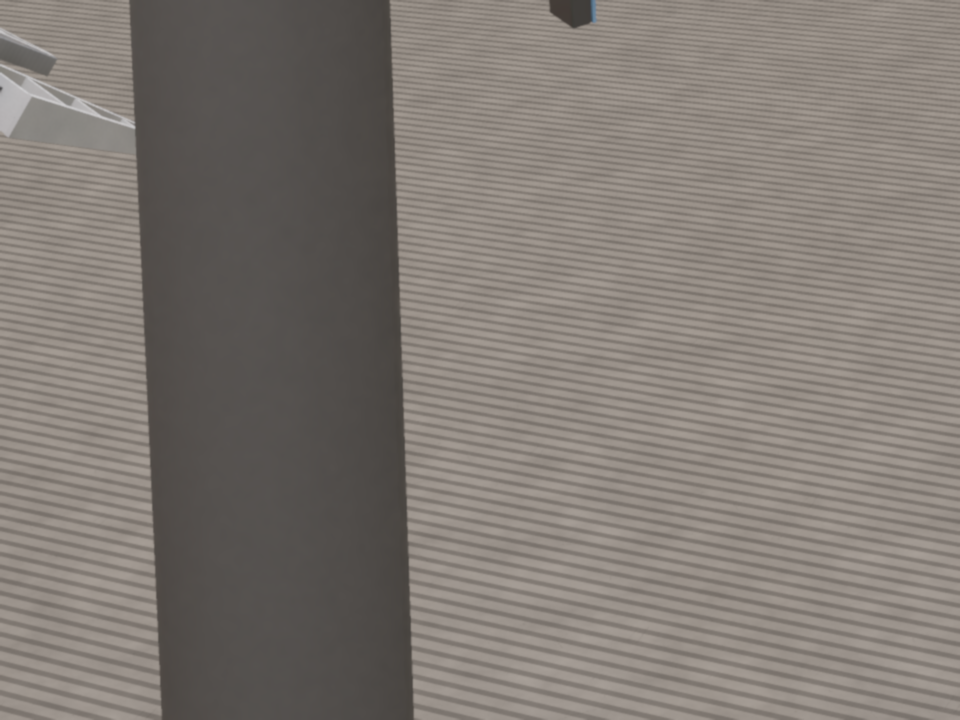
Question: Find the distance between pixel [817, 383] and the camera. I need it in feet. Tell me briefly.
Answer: 11.8 feet, roughly.

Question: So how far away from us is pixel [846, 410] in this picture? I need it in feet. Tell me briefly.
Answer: About 11.5 feet from the camera.

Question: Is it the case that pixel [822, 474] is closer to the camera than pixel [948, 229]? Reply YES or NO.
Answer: YES

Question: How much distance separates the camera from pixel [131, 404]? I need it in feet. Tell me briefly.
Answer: I'd estimate 12.1 feet.

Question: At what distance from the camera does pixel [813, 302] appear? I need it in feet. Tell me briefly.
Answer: Somewhere near 12.5 feet.

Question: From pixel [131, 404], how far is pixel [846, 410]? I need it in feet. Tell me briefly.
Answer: 2.6 feet or so.

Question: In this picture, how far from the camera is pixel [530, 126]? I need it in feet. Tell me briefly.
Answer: Maybe 14.8 feet.

